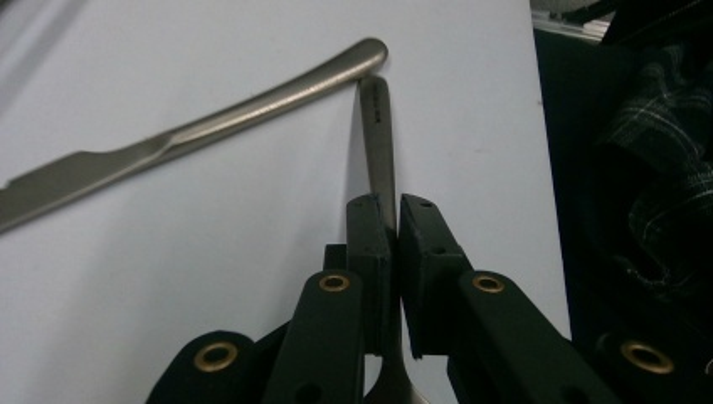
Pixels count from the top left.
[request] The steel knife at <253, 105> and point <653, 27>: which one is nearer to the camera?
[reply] the steel knife at <253, 105>
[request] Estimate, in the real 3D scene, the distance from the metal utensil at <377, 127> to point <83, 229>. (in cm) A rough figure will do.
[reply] roughly 12 cm
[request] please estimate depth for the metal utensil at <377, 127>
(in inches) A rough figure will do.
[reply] roughly 6 in
